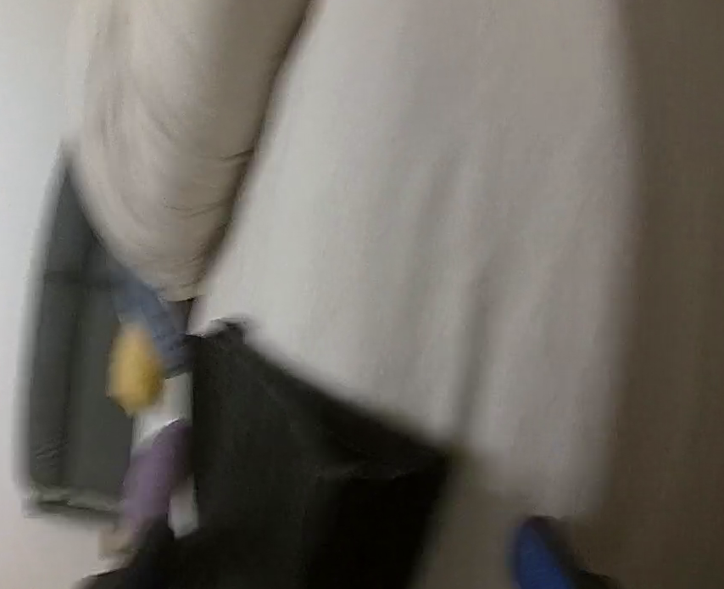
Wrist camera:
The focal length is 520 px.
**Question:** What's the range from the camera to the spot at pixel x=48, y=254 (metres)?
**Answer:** 1.815 metres.

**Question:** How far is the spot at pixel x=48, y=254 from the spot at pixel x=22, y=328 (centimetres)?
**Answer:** 31.7 centimetres.

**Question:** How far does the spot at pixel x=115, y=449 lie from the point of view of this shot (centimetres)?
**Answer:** 185.1 centimetres.

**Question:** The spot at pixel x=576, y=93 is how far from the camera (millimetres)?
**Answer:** 108 millimetres.

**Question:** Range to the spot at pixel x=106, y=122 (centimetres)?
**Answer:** 58.1 centimetres.

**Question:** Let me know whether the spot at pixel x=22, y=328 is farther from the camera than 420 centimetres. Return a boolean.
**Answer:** False

